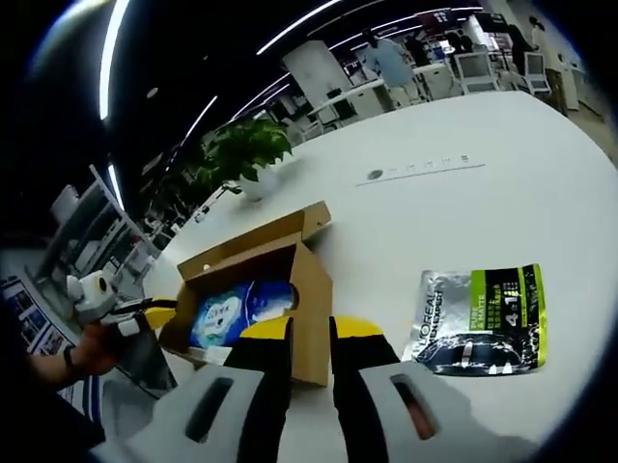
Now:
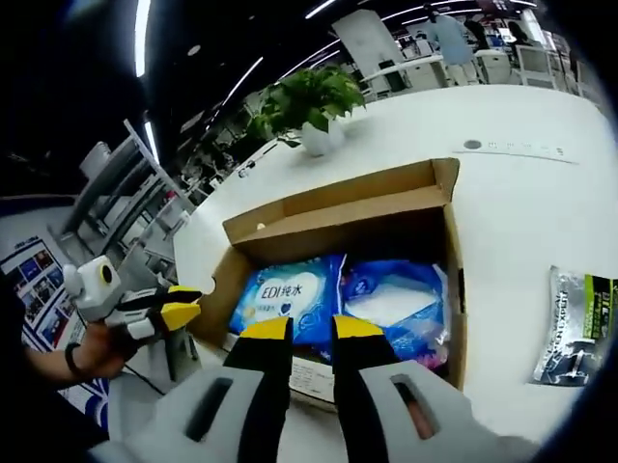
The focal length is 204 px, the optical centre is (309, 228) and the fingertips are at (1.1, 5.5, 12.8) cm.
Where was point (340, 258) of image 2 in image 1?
[250, 284]
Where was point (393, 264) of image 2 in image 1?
[282, 284]
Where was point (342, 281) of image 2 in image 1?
[252, 300]
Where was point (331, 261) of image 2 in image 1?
[246, 287]
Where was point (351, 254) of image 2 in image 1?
[259, 280]
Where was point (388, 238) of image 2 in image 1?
[275, 268]
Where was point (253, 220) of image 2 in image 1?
[200, 262]
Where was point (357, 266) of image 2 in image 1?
[262, 288]
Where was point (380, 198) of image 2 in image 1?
[279, 239]
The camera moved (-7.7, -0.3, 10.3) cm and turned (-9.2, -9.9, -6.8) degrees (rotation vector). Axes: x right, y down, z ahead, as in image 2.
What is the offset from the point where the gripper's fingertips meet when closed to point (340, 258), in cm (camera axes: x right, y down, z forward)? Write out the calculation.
Same point in image 1: (250, 284)
Lens distortion: too large to triangulate
Estimated depth ≈ 21.3 cm
Right of the camera = (x - centre x) × depth / focal length = (340 - 309) × 21.3 / 204 = 3.2 cm
Down from the camera = (y - centre y) × depth / focal length = (258 - 228) × 21.3 / 204 = 3.1 cm
Offset = (right, down, depth) - fingertips = (3.2, 3.1, 21.3) - (1.1, 5.5, 12.8) = (2.1, -2.4, 8.5) cm
Between the fingers? no
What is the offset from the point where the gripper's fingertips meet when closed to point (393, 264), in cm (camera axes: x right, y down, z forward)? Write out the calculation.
Same point in image 1: (282, 284)
Lens distortion: too large to triangulate
Estimated depth ≈ 16.9 cm
Right of the camera ≈ 7.4 cm
Down from the camera ≈ 3.2 cm
Offset = (right, down, depth) - fingertips = (7.4, 3.2, 16.9) - (1.1, 5.5, 12.8) = (6.3, -2.3, 4.1) cm
Between the fingers? no
